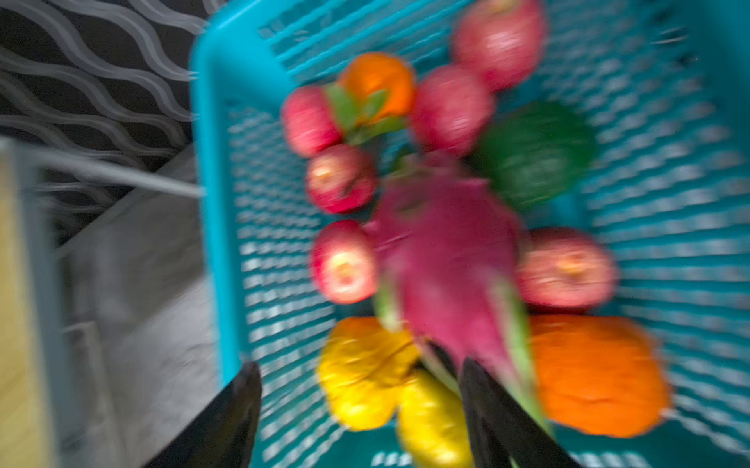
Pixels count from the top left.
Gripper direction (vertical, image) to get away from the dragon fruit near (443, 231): down.
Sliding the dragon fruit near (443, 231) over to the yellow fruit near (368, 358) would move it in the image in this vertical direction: down.
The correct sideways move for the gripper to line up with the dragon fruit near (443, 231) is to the right.
